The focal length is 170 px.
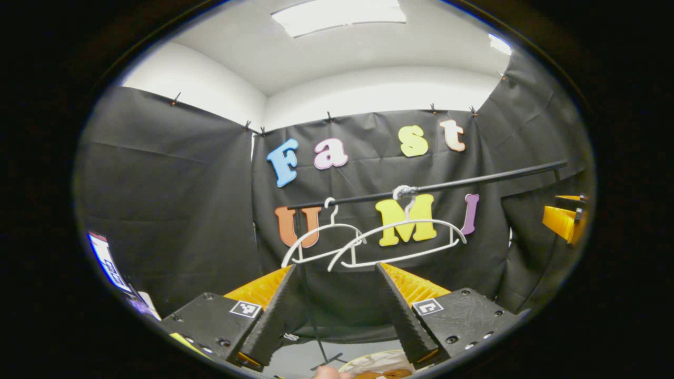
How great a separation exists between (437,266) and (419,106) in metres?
1.146

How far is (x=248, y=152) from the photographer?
113.9cm

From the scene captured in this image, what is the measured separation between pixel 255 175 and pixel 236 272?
749mm

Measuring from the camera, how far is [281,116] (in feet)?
5.867

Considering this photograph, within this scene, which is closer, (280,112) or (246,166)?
(246,166)

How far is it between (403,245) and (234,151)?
1.266 metres

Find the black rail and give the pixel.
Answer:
[437,187]

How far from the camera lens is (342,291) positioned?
2.668ft

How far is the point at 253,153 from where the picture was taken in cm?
117.0

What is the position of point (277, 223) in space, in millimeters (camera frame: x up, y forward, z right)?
(-218, 1017, -377)

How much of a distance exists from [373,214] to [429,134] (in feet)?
2.147

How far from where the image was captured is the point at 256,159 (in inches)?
44.82

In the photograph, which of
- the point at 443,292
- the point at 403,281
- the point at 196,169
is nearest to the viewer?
the point at 443,292

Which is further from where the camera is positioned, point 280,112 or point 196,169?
point 280,112

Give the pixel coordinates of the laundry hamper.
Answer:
[368, 360]

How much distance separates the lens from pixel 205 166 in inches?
30.30

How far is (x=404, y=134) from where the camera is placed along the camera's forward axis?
35.55 inches

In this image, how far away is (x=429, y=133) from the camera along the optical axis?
86.4cm

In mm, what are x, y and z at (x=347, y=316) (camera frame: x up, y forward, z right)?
(-863, 780, 68)
